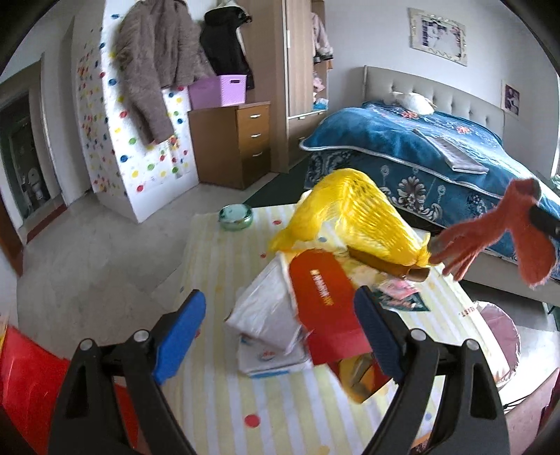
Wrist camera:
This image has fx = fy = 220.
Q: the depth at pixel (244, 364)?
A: ~17.2 cm
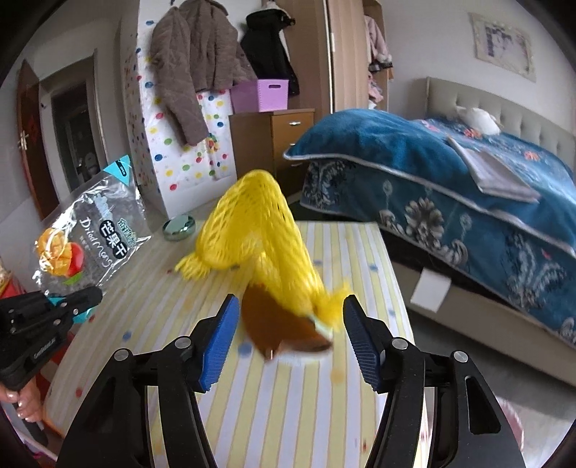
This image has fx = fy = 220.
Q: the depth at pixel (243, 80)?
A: ~115.8 cm
